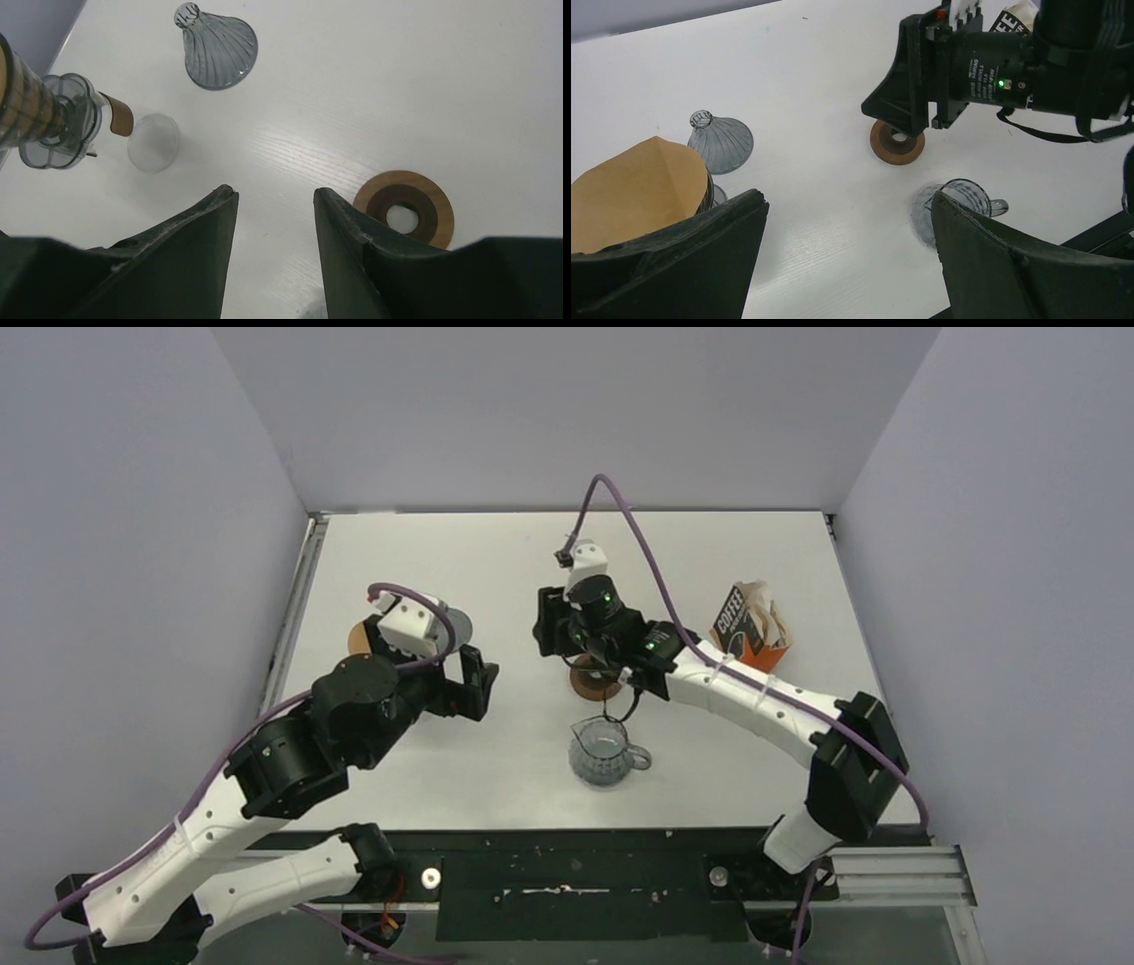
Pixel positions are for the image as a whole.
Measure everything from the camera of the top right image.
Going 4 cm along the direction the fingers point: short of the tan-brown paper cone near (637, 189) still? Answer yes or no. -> yes
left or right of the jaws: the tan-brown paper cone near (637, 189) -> left
